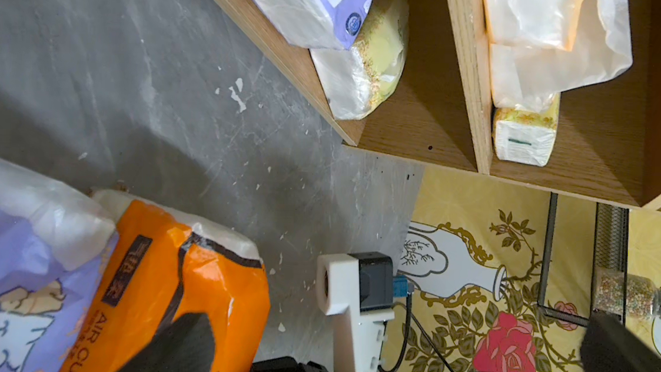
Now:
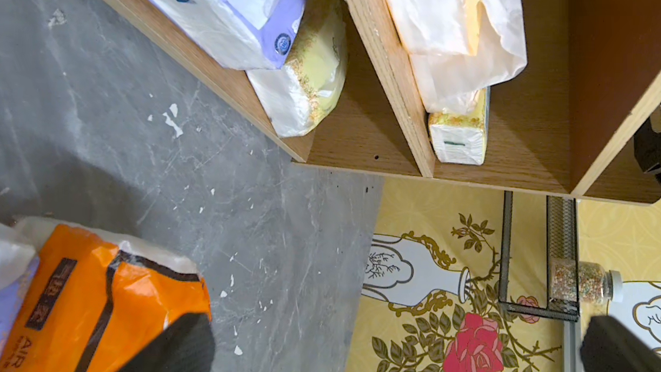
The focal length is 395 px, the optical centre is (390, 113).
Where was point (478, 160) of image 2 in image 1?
[542, 161]
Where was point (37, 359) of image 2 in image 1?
[111, 336]
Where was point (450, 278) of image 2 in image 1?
[485, 274]
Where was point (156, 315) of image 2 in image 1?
[221, 301]
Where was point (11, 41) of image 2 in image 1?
[95, 4]
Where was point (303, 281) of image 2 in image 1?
hidden
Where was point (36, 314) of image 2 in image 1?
[112, 290]
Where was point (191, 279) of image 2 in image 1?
[253, 265]
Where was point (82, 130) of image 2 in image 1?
[155, 100]
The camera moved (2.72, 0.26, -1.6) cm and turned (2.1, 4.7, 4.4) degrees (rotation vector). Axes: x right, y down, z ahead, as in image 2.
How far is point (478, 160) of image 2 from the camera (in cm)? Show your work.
Same point in image 1: (542, 161)
Lens distortion: small
With the camera's turn undone = (542, 161) rotated by (-2.1, -4.7, -4.4) degrees = (510, 164)
Disparity in x = 510 - 478 = 32 px
Pixels from centre = 510 - 390 = 120 px
Depth = (focal length * move right - pixels from centre * move ahead) / disparity = (395 * 2.72 - 120 * (-1.6)) / 32 = (1074.4 - (-192)) / 32 = 1266.4 / 32 = 39.6 cm
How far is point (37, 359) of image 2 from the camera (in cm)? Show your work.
Same point in image 1: (111, 336)
Lens distortion: small, but non-square pixels can throw off triangulation
Estimated depth ~ 16.1 cm
